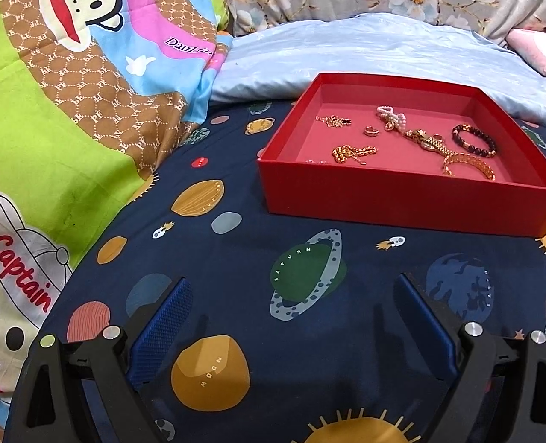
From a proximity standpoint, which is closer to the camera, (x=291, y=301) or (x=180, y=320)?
(x=180, y=320)

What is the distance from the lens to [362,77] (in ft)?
0.99

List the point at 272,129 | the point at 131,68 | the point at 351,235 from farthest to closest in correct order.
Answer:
the point at 131,68 → the point at 272,129 → the point at 351,235

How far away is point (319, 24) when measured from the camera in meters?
0.80

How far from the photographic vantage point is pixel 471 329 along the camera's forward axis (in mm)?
61

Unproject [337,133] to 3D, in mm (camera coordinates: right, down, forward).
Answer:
(73, -100, 281)

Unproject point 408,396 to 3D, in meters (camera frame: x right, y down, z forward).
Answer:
(0.065, 0.090, 0.097)

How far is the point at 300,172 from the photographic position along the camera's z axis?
6.50 inches

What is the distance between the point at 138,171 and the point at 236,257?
0.622 ft

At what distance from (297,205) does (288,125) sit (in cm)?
7.8

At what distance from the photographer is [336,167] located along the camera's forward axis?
15.3 centimetres

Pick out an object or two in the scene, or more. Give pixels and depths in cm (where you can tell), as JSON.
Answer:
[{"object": "navy planet-print bedsheet", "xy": [248, 248], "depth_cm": 18.5}, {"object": "light blue pillow", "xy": [375, 51], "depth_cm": 45.5}, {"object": "gold chain bracelet", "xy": [471, 163]}, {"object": "dark bead bracelet", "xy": [473, 140]}, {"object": "gold watch-like band", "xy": [436, 146]}, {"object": "cartoon monkey blanket", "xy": [55, 73]}]

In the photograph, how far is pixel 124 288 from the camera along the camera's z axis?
0.17 metres

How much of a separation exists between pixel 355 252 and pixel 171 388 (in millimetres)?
142

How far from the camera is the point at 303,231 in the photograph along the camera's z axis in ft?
0.61

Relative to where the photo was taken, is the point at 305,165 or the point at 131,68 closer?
the point at 305,165

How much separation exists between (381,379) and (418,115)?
1.044ft

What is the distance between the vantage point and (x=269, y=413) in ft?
0.35
